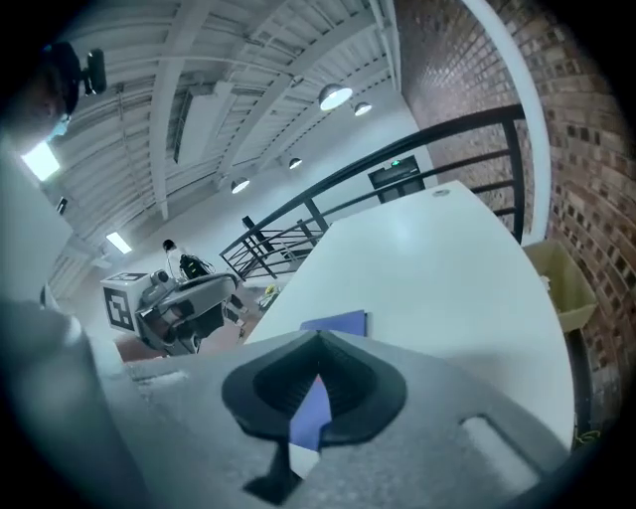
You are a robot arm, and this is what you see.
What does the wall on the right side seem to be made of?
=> Brick
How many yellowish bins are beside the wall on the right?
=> One
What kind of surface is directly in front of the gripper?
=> It is a smooth white tabletop.
What's the z-distance of the point at (396, 227) from the camera? Measure in feet. Return JSON.
=> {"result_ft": 1.4}
How far apart, point to point, are the spot located at (338, 323) and the point at (381, 121)? Measure in feet. Return JSON.
=> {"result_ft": 20.7}
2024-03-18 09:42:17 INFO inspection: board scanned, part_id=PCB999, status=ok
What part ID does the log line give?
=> PCB999
